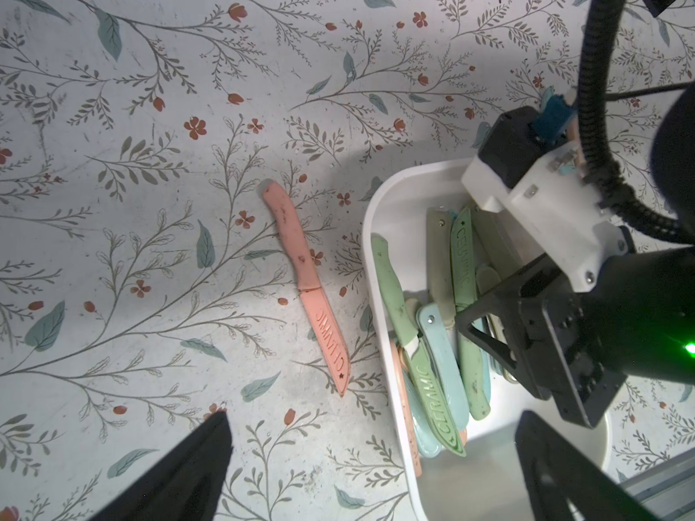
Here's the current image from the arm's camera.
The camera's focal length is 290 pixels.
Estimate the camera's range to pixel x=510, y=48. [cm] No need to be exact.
30cm

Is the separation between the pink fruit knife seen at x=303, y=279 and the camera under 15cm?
no

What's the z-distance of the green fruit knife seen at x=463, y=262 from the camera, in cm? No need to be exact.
25cm

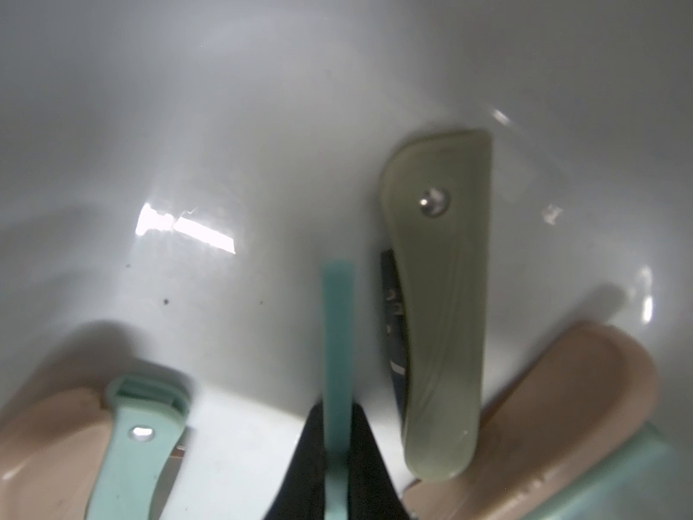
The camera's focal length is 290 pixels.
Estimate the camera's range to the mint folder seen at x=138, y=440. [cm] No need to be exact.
7cm

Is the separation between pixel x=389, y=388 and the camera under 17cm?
yes

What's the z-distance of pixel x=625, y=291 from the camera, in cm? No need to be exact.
7cm

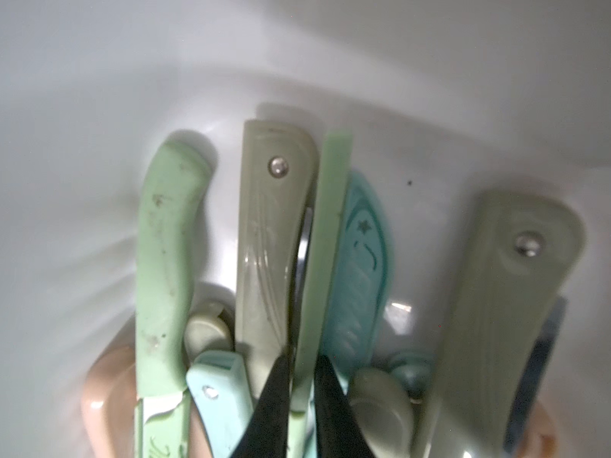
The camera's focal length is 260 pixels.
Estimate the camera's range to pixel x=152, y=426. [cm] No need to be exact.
10cm

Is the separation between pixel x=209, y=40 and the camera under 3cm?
no

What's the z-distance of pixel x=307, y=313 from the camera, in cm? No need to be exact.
8cm

